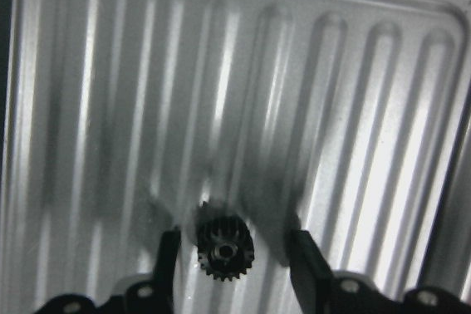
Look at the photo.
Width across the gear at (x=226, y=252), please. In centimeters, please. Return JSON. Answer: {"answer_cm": 2.1}
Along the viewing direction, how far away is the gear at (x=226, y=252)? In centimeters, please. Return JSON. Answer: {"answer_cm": 14.7}
